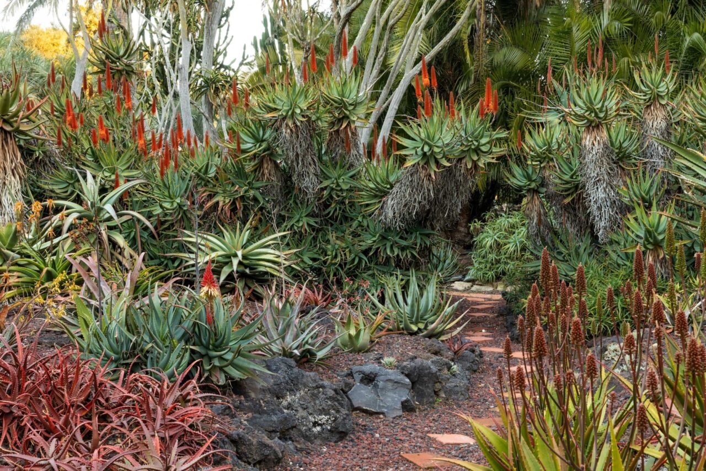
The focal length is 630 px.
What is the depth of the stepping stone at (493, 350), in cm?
758.2
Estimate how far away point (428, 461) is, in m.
4.37
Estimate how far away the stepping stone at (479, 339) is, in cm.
814.8
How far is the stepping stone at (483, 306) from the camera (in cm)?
1059.4
